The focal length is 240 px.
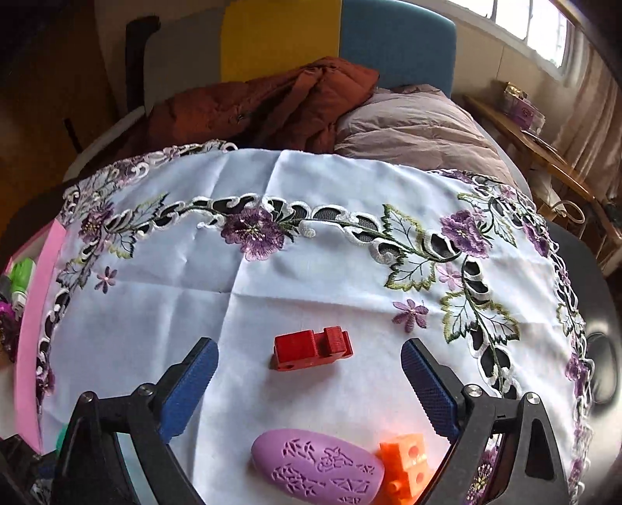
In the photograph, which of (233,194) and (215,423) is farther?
(233,194)

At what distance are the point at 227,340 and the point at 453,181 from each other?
1.038ft

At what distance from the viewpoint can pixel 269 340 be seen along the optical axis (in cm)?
15.2

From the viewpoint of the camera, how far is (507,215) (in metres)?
0.231

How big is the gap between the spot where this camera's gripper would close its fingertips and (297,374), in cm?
3.2

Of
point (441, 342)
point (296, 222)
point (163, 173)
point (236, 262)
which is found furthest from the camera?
point (163, 173)

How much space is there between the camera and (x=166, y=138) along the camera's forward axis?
0.400 meters

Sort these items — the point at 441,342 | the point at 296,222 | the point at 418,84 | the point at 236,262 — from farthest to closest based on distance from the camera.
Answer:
1. the point at 418,84
2. the point at 296,222
3. the point at 236,262
4. the point at 441,342

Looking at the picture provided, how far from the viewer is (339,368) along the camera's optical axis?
0.144 metres

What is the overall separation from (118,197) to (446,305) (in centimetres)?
39.5

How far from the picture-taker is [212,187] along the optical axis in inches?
9.16

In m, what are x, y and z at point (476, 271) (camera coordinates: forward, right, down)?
(0.183, 0.156, -0.001)

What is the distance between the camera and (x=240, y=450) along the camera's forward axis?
0.366 feet

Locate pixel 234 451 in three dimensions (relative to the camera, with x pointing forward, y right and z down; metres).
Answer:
(0.111, -0.046, 0.110)

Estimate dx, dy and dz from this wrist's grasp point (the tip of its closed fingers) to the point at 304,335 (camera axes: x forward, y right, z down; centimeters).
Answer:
(-0.4, -0.4, -0.3)

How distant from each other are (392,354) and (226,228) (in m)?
0.169

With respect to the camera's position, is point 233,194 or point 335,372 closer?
point 335,372

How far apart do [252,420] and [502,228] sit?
0.319m

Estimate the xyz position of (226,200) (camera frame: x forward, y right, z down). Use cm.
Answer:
(22.1, -8.3, -7.1)

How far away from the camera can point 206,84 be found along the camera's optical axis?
56.7 cm

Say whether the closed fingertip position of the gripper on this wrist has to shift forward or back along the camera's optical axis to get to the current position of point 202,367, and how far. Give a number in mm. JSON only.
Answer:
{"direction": "back", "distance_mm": 35}

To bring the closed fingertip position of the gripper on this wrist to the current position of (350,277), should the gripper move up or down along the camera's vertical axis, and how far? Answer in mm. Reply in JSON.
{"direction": "up", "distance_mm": 33}

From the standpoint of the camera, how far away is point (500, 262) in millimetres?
190

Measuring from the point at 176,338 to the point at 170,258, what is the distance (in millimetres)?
73

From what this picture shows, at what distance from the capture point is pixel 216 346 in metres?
0.112

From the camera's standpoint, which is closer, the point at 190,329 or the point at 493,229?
the point at 190,329

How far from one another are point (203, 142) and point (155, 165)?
0.174 meters
